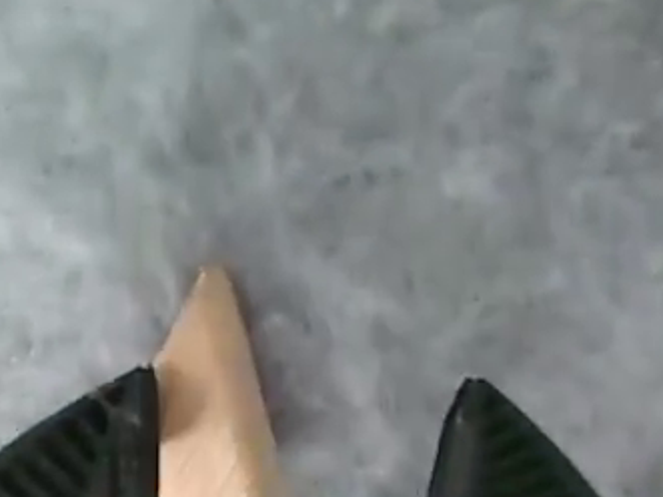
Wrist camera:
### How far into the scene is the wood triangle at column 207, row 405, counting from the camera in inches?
4.6 in

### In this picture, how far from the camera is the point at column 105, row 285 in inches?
4.6 in

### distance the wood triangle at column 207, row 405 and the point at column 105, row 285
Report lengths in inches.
0.8 in

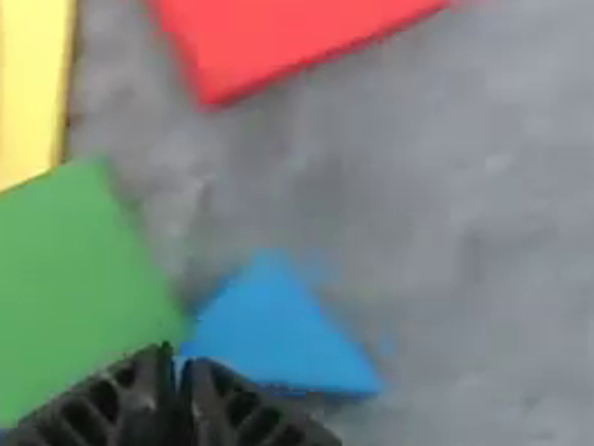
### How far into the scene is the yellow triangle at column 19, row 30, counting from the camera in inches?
7.1 in

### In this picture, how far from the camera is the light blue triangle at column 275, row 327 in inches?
7.4 in

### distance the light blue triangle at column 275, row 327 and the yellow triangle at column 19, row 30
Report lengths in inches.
2.8 in

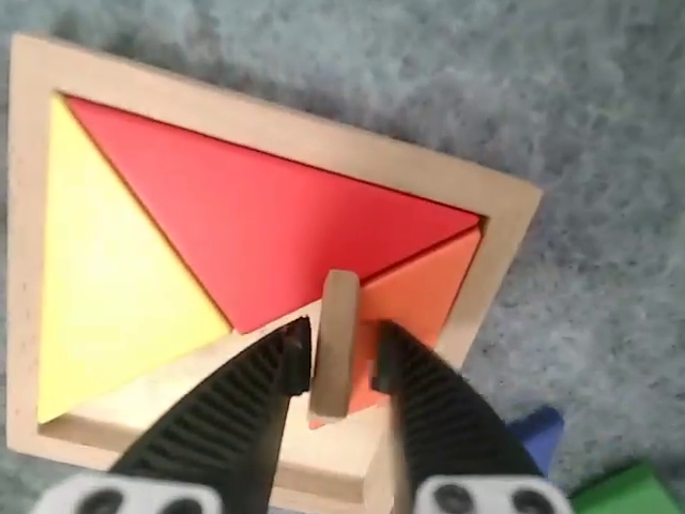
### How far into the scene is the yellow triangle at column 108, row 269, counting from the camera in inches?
4.9 in

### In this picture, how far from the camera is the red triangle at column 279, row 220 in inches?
4.6 in

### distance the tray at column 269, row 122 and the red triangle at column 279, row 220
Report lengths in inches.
0.9 in

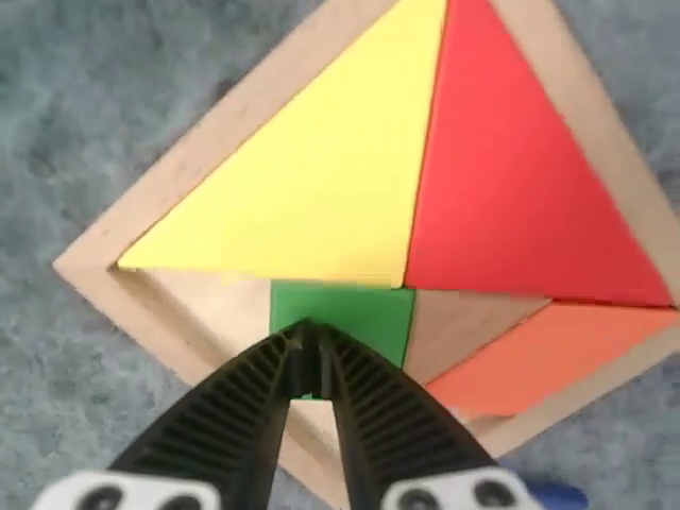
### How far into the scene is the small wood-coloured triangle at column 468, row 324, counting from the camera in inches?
4.8 in

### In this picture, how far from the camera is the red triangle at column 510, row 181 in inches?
4.3 in

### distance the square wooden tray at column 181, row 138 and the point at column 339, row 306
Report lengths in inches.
2.2 in

